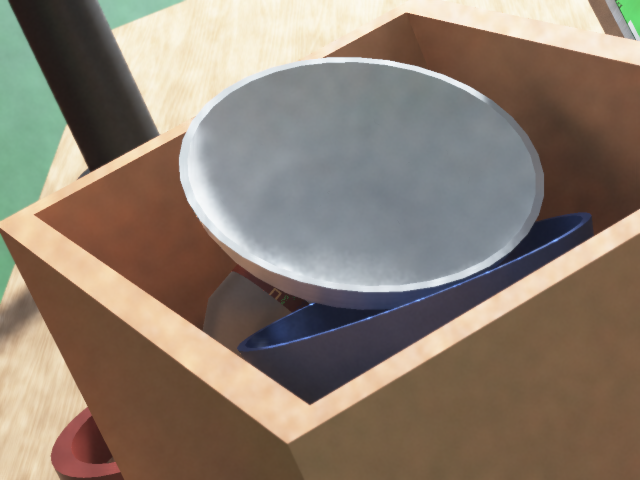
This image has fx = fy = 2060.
**Question:** depth from camera for the bowl at (360, 180)
A) 30.2 in
B) 45.0 in
**Answer:** A)

**Question:** depth from camera for the spot at pixel (110, 262)
A) 32.1 in
B) 46.7 in
**Answer:** A)

**Question:** depth from camera for the spot at pixel (314, 13)
A) 61.2 in
B) 29.7 in
C) 14.4 in
D) 125.8 in
**Answer:** A)

